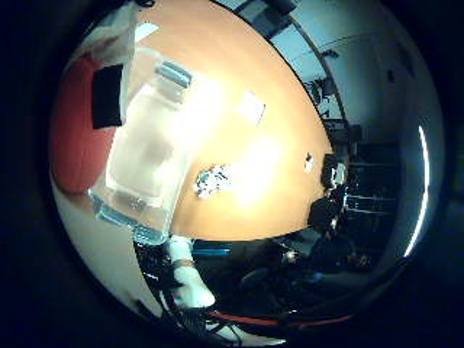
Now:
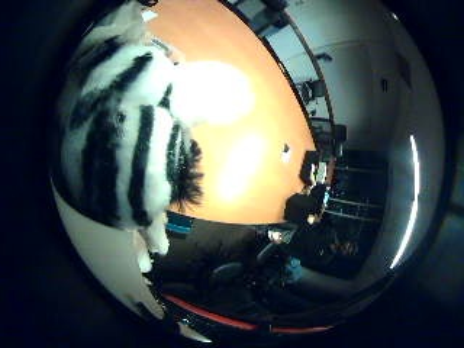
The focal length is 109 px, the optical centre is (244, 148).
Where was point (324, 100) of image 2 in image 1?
[334, 99]
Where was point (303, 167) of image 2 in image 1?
[323, 171]
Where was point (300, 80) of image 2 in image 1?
[309, 79]
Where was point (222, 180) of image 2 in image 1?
[257, 203]
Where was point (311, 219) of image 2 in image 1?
[333, 222]
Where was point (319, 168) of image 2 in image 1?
[338, 170]
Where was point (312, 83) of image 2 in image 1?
[321, 82]
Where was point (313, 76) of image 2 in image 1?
[322, 74]
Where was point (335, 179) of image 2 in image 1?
[350, 174]
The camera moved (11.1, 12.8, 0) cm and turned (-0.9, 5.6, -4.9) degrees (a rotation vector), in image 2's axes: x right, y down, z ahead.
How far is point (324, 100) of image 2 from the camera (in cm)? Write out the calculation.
In image 1: (334, 99)
Lens distortion: too large to triangulate
Depth by eye ≈ 241.5 cm
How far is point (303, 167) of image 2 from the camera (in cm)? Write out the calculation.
In image 1: (323, 171)
Lens distortion: too large to triangulate
Depth by eye ≈ 128.6 cm
